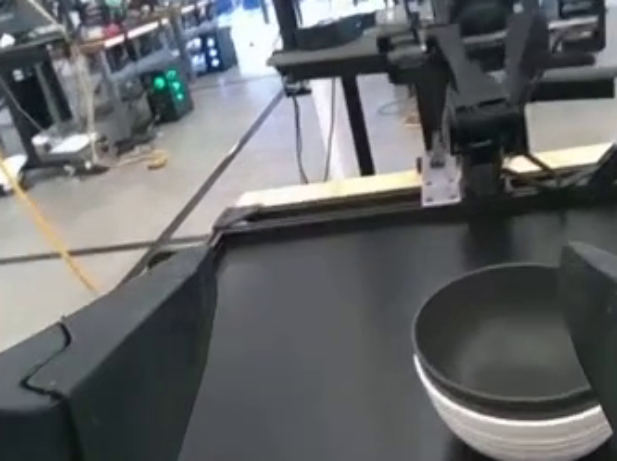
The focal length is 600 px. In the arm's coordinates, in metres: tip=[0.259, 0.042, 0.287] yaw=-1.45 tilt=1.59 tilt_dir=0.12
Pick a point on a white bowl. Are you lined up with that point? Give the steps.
White bowl: pixel (530, 443)
Spot straight below the gripper: below the picture
Error right in the picture ~ 0.056 m
Error up in the picture ~ 0.186 m
Picture right, in the arm's axes = (cos(yaw), sin(yaw)) = (cos(-1.45), sin(-1.45)) = (0.121, -0.993)
Picture up, in the arm's axes = (-sin(yaw), cos(yaw)) = (0.993, 0.121)
Move = error right * picture right + error up * picture up = 0.056 * (0.121, -0.993) + 0.186 * (0.993, 0.121) = (0.191, -0.033) m
Target = tip + move = (0.259, 0.042) + (0.191, -0.033) = (0.450, 0.009) m
Length of the move = sqrt(0.191**2 + (-0.033)**2) = 0.194 m
Lined up (within 0.02 m)? 0.194 >= 0.02, so no
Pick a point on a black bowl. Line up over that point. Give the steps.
Black bowl: pixel (493, 348)
Spot straight below the gripper: below the picture
Error right in the picture ~ 0.059 m
Error up in the picture ~ 0.297 m
Picture right, in the arm's axes = (cos(yaw), sin(yaw)) = (cos(-1.45), sin(-1.45)) = (0.121, -0.993)
Picture up, in the arm's axes = (-sin(yaw), cos(yaw)) = (0.993, 0.121)
Move = error right * picture right + error up * picture up = 0.059 * (0.121, -0.993) + 0.297 * (0.993, 0.121) = (0.302, -0.023) m
Target = tip + move = (0.259, 0.042) + (0.302, -0.023) = (0.561, 0.019) m
Length of the move = sqrt(0.302**2 + (-0.023)**2) = 0.303 m
Lined up already (within 0.02 m)? 0.303 >= 0.02, so no
